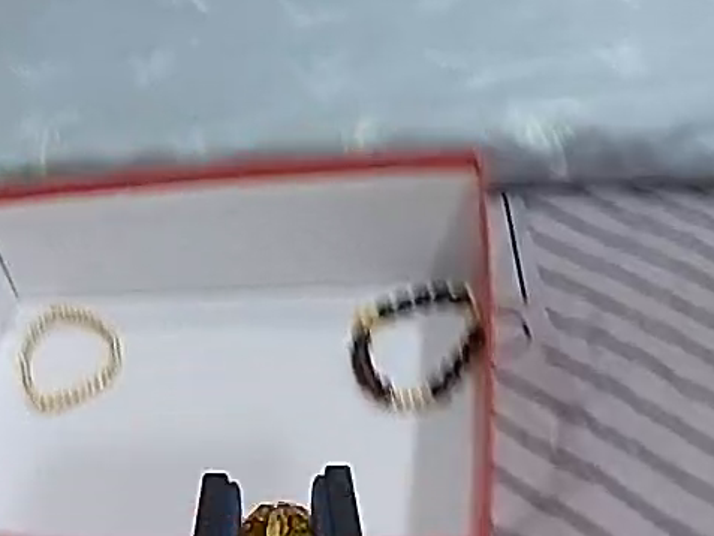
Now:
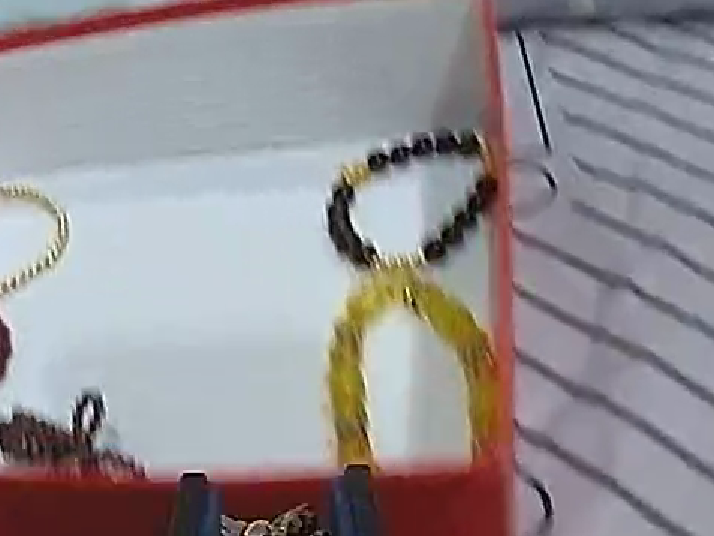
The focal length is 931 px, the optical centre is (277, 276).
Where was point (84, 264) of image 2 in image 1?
[135, 382]
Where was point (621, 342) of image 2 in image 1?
[577, 462]
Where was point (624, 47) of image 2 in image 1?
[594, 211]
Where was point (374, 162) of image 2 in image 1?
[383, 309]
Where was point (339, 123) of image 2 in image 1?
[352, 272]
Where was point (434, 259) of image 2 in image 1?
[437, 395]
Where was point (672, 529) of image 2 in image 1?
out of view
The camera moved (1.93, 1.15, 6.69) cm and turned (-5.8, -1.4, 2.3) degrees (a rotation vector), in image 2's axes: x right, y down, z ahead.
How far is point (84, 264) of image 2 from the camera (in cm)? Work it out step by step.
Same point in image 1: (135, 382)
Lens distortion: small
Without the rotation = (135, 382) rotated by (5.8, 1.4, -2.3) degrees = (162, 292)
Parallax in x = 162 - 84 = 78 px
Pixels from centre = 162 - 277 = -115 px
Depth = (focal length * move right - pixels from centre * move ahead) / parallax = (931 * 1.93 - (-115) * 6.69) / 78 = (1796.83 - (-769.35)) / 78 = 2566.18 / 78 = 32.9 cm
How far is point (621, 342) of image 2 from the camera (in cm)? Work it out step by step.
Same point in image 1: (577, 462)
Lens distortion: too large to triangulate
Estimated depth ≈ 24.4 cm
